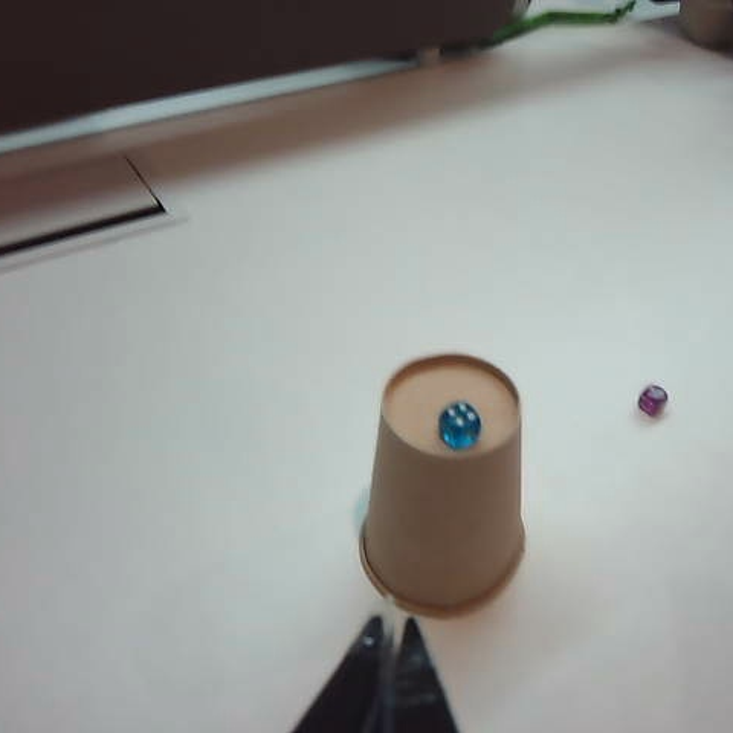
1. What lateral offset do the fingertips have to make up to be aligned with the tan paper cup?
0.002 m right
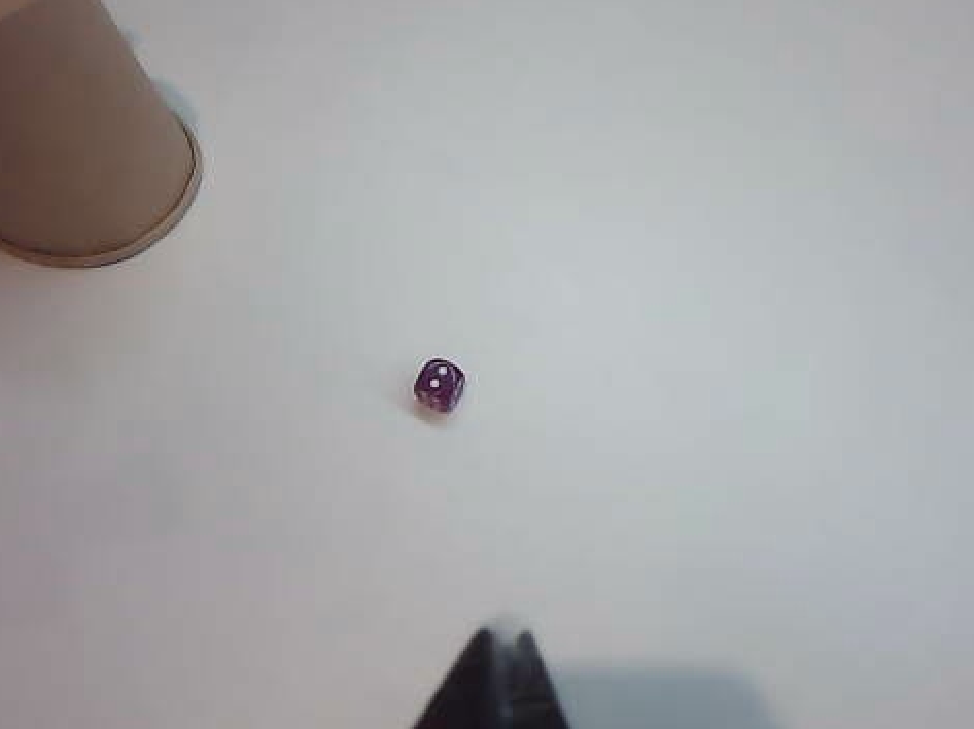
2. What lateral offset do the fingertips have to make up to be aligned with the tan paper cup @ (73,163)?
0.151 m left
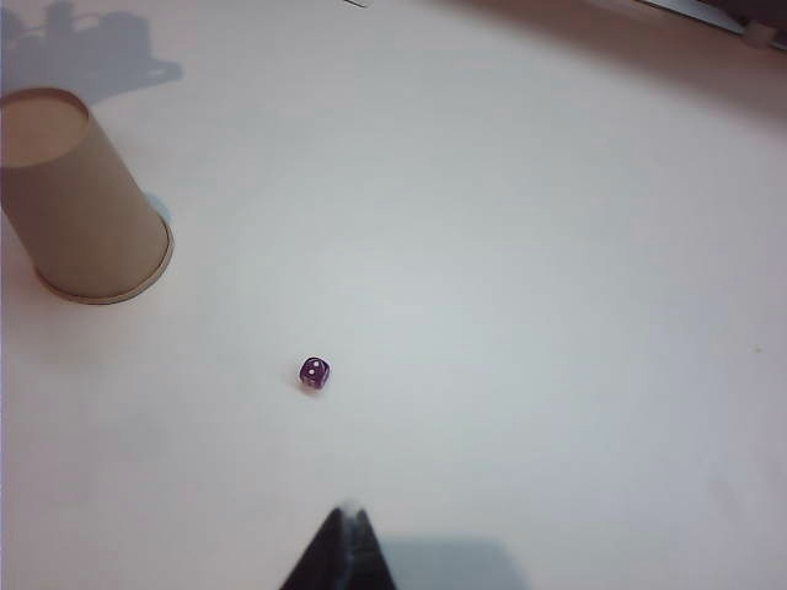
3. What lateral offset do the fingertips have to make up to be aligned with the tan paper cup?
0.149 m left
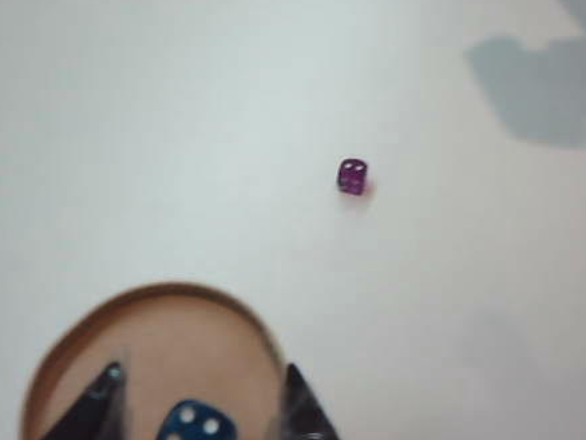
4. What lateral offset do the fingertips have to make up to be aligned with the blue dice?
0.002 m left
